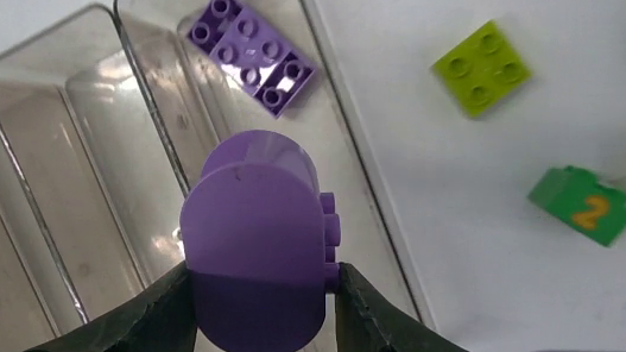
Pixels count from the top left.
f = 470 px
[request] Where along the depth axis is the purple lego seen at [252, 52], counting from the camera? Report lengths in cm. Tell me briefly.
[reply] It's 22.9 centimetres away.
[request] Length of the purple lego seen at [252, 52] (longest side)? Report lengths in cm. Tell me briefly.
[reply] I'd say 6.1 centimetres.
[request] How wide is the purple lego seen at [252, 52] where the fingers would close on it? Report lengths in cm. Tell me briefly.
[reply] I'd put it at 3.1 centimetres.
